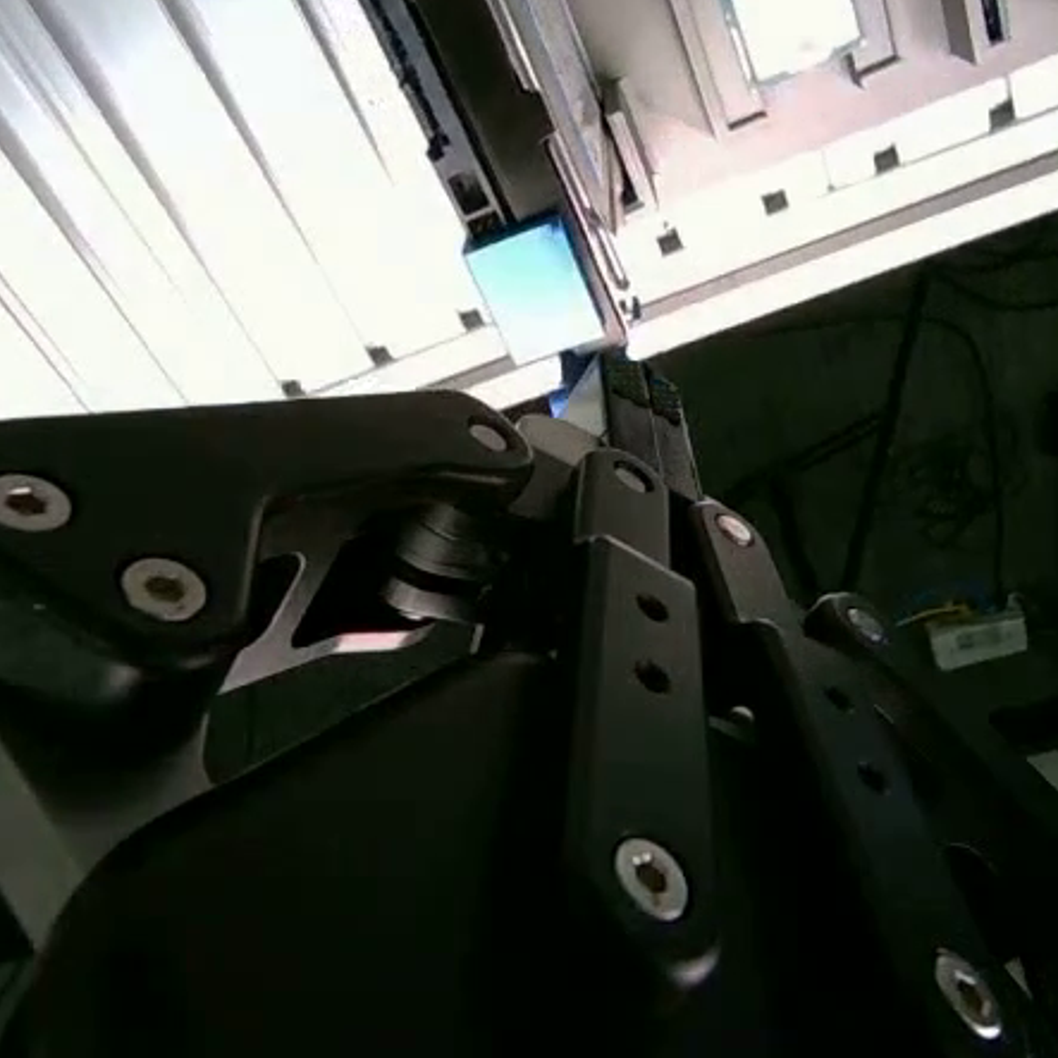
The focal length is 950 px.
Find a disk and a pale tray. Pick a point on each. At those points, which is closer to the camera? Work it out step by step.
Disk: at (533, 285), depth ≈ 18.7 cm
Pale tray: at (911, 80), depth ≈ 30.4 cm
Depths: 18.7 < 30.4
Closer to the camera: disk
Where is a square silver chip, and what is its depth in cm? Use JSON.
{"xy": [789, 3], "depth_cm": 28.3}
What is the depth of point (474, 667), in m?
0.088
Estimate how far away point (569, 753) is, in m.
0.073
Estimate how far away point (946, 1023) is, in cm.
6.3
